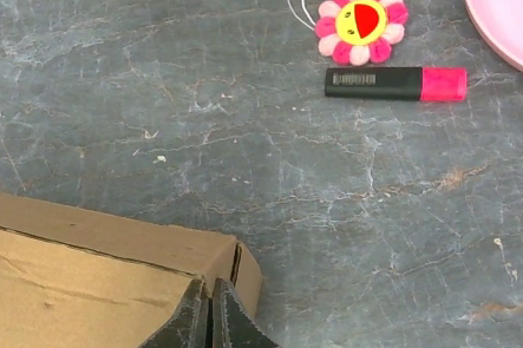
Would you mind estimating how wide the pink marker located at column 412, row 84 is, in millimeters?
25 mm
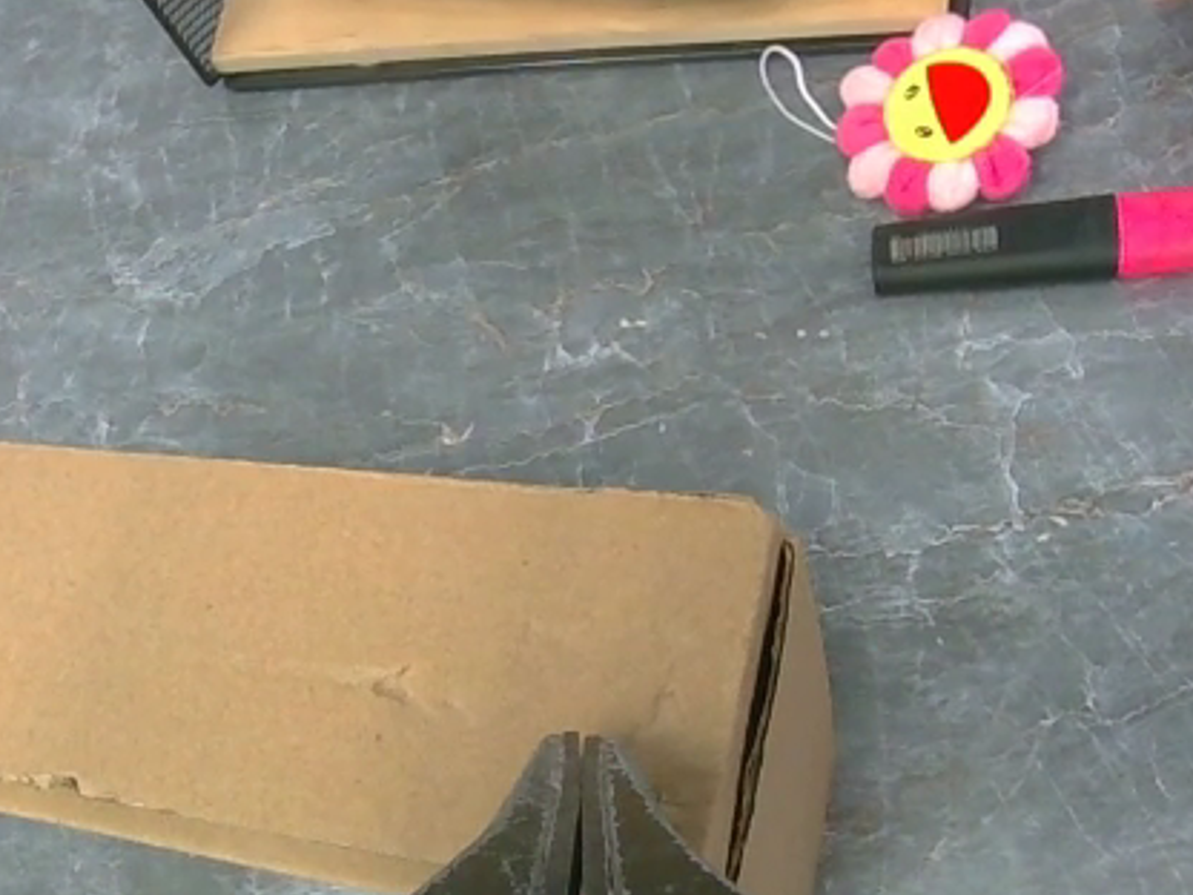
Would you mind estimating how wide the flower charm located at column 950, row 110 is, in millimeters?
67 mm
